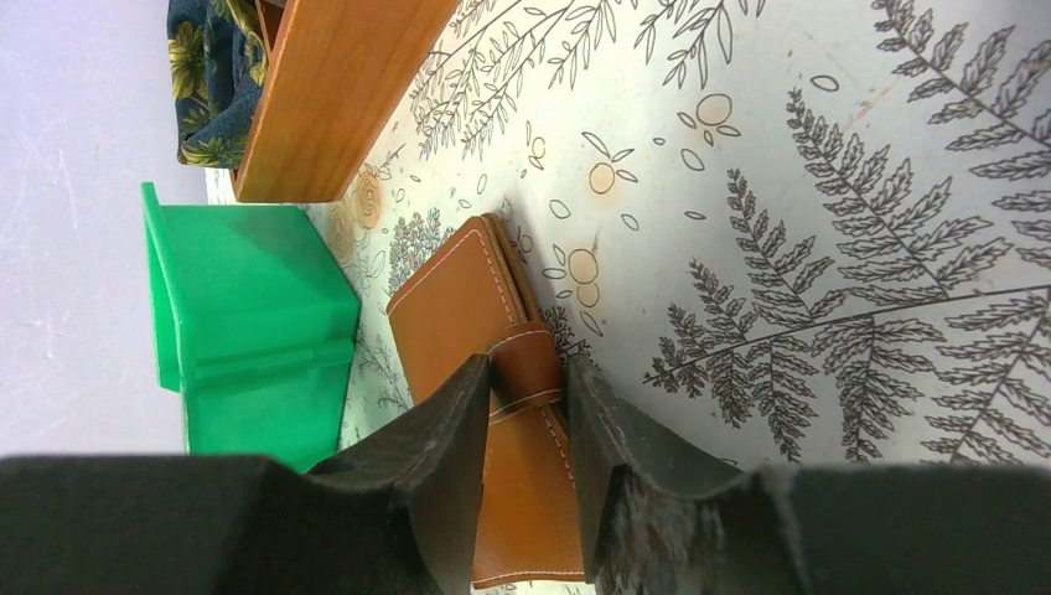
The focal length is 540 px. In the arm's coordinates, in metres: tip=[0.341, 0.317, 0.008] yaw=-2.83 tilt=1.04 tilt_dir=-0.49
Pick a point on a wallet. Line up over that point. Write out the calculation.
Wallet: at (461, 309)
Where the gripper would land: (527, 369)
Error right in the image ≈ -0.027 m
Error up in the image ≈ 0.013 m
Image right, in the arm's axes = (cos(yaw), sin(yaw)) = (cos(-2.83), sin(-2.83)) = (-0.952, -0.307)
Image up, in the arm's axes = (-sin(yaw), cos(yaw)) = (0.307, -0.952)
Move = error right × image right + error up × image up = -0.027 × (-0.952, -0.307) + 0.013 × (0.307, -0.952) = (0.030, -0.004) m
Target = tip + move = (0.341, 0.317) + (0.030, -0.004) = (0.371, 0.313) m
Distance to move = √(0.030² + (-0.004)²) = 0.030 m
Lined up to begin with (within 0.02 m)? 0.030 ≥ 0.02, so no
